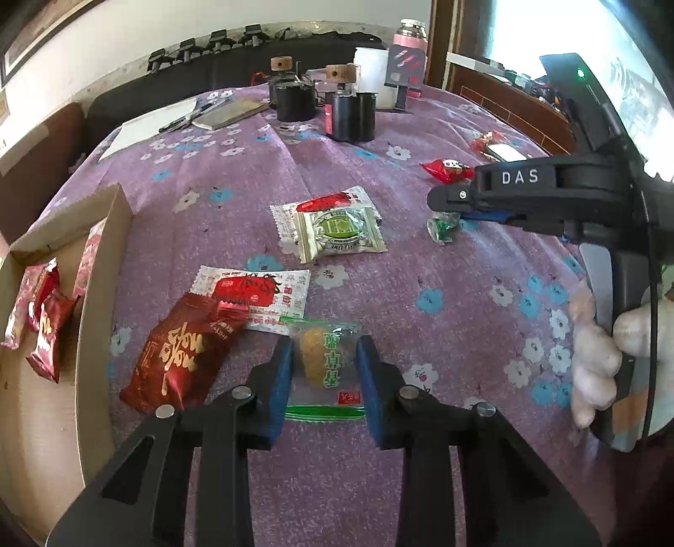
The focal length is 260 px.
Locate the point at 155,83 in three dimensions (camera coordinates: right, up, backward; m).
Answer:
(-0.889, 1.010, -0.855)

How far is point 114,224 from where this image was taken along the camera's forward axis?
0.497ft

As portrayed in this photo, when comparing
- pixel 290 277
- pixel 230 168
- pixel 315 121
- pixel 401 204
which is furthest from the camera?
pixel 315 121

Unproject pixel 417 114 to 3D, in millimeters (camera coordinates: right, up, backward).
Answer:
(153, 267, -349)

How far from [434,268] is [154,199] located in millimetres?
252

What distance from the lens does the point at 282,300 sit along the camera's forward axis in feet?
0.435

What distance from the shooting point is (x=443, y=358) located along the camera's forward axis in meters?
0.125

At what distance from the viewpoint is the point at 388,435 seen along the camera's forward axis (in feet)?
0.206

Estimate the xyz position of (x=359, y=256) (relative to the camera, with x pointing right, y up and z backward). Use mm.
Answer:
(22, 13, -167)

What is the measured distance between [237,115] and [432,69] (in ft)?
4.948

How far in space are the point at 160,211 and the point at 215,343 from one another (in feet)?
0.502

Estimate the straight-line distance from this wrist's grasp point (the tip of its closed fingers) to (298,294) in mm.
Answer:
29

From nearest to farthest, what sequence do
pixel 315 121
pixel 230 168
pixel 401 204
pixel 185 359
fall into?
pixel 185 359 < pixel 401 204 < pixel 230 168 < pixel 315 121

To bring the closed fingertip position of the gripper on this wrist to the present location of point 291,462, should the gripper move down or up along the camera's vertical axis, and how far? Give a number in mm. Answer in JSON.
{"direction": "down", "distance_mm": 49}

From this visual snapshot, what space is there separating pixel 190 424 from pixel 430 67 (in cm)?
182.5

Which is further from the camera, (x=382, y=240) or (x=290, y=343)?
(x=382, y=240)

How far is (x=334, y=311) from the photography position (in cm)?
14.2

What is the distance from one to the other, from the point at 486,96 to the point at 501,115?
0.462 ft

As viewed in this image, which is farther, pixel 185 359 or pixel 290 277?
pixel 290 277

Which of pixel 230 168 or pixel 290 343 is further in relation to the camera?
pixel 230 168

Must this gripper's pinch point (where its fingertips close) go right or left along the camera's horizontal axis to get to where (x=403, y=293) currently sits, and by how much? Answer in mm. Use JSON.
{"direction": "right", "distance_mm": 47}

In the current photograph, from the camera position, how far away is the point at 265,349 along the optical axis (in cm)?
12.8

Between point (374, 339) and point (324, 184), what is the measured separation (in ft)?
0.449

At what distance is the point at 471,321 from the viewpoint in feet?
0.453

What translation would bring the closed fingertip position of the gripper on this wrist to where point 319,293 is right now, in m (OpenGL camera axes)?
(-0.003, 0.025, -0.019)

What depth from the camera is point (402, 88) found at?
314mm

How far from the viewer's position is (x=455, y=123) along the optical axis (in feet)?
1.106
